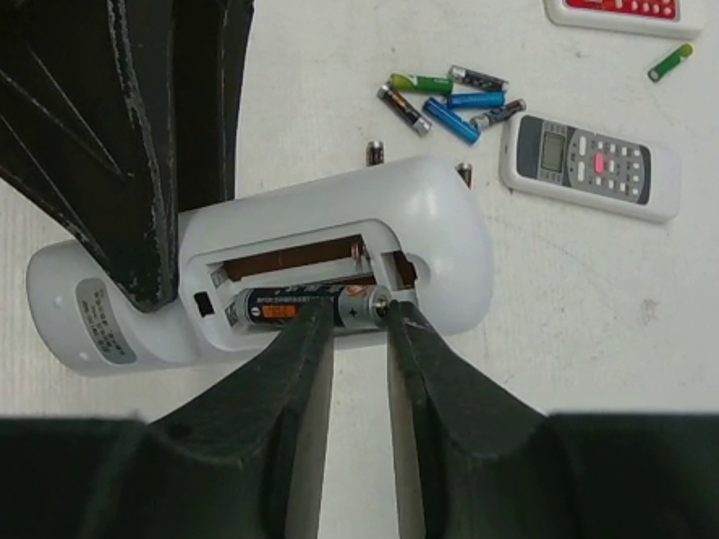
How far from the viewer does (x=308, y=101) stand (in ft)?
1.354

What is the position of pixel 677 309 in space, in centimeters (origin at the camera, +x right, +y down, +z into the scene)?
(22.3, 2.8, 44.3)

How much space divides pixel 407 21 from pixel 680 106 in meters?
0.222

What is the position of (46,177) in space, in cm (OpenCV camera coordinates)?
(-8.0, -2.4, 16.2)

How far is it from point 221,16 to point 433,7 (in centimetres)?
32.7

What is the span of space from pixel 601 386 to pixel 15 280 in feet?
1.193

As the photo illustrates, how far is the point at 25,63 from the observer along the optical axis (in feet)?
0.482

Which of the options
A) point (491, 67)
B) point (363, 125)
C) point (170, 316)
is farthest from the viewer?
point (491, 67)

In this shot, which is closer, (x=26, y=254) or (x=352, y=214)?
(x=352, y=214)

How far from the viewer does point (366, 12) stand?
433 millimetres

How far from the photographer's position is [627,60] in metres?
0.473

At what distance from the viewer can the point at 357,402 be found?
38.4 centimetres

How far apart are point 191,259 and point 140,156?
0.031 meters

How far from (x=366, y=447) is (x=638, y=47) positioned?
36.1 centimetres

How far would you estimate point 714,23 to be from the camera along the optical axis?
19.64 inches

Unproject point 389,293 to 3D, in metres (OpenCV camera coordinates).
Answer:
(0.007, 0.006, 0.150)

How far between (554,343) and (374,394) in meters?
0.125

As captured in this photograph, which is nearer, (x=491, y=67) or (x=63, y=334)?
(x=63, y=334)

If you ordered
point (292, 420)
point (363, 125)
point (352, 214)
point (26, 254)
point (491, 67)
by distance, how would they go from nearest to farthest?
1. point (292, 420)
2. point (352, 214)
3. point (26, 254)
4. point (363, 125)
5. point (491, 67)

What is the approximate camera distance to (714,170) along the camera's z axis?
1.548 feet

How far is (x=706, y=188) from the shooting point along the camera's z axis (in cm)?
46.7

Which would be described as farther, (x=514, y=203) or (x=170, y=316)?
(x=514, y=203)

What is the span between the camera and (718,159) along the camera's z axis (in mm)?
474
